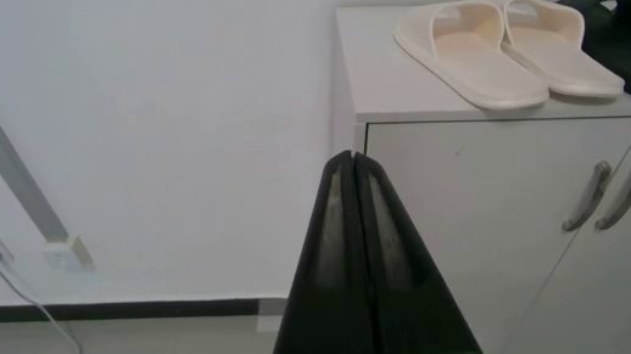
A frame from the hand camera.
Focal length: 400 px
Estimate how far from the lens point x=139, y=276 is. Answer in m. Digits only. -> 0.960
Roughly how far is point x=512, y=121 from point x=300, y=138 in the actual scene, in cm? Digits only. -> 41.9
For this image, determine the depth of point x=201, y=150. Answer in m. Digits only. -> 0.737
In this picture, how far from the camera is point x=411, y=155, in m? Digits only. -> 0.381
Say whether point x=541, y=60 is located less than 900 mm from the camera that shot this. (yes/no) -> yes
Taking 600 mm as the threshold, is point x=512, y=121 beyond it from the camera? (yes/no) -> no
